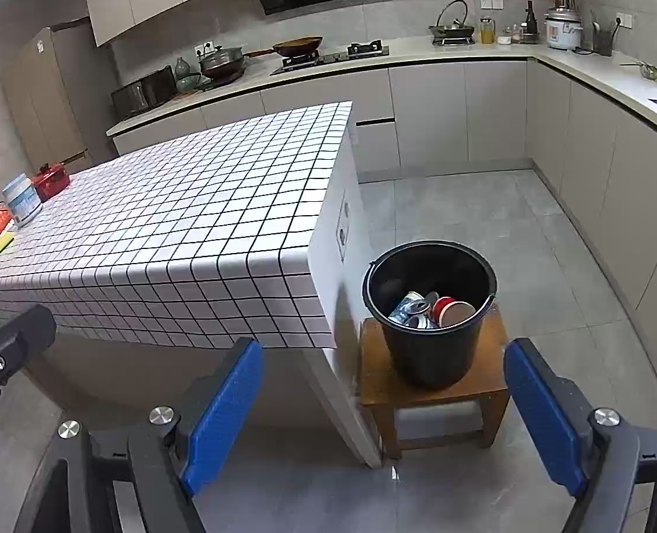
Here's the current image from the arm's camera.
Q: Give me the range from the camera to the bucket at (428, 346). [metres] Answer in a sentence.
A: I'd estimate 0.59 metres.
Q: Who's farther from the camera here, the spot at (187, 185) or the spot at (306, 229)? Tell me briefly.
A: Looks like the spot at (187, 185).
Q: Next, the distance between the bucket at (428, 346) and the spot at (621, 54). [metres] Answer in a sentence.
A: I'd say 2.16 metres.
